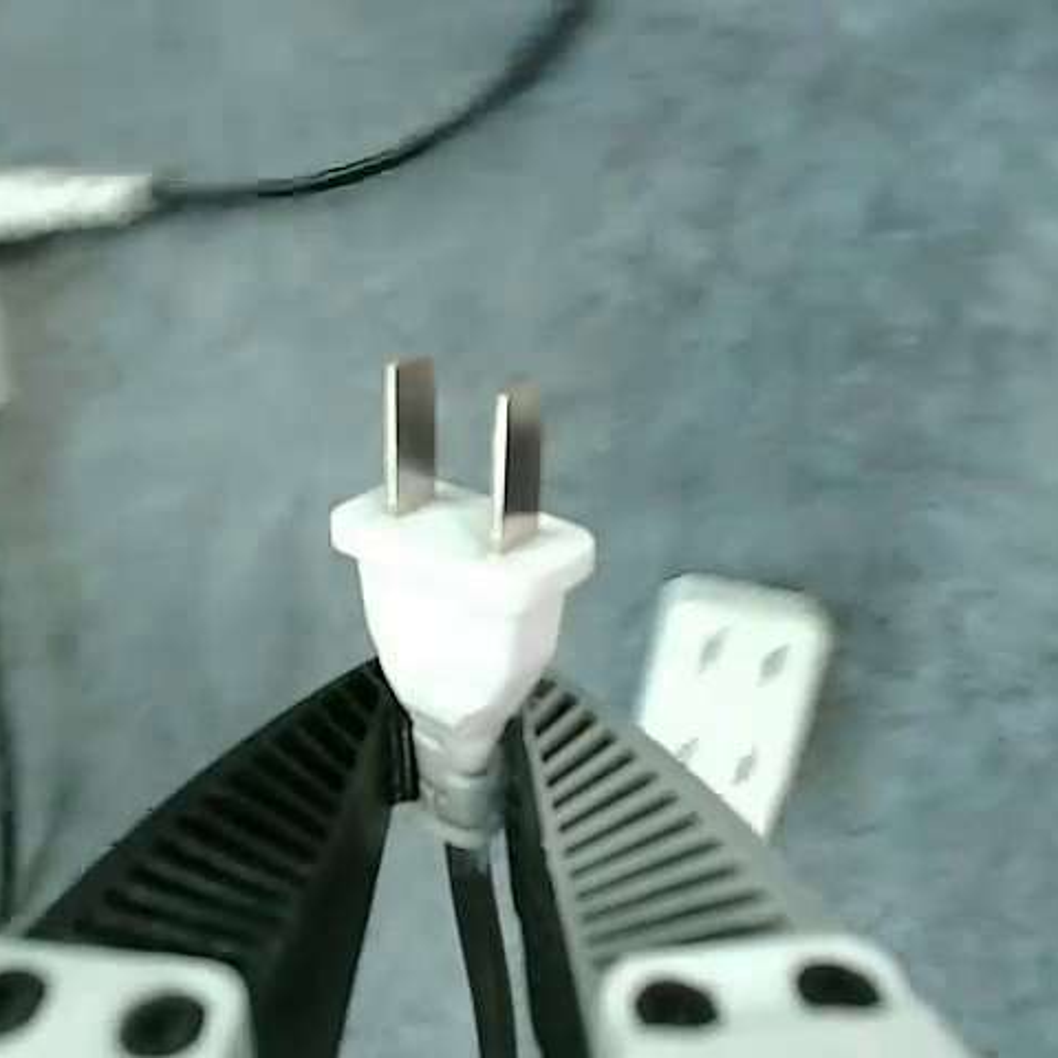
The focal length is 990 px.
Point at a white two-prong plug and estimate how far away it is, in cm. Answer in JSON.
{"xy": [459, 580], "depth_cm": 10.5}
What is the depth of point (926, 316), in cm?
18.4
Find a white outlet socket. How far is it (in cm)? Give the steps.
Position in the image: (732, 695)
Opposite edges: (641, 677), (809, 722)
Span in the image = √((809 - 641)² + (722 - 677)²) = 174 px
True span ≈ 3.2 cm
Distance from the camera = focal length × true span / span in the image = 990 × 3.2 / 174 = 18.2 cm
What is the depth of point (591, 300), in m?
0.191
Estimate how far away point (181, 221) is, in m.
0.198
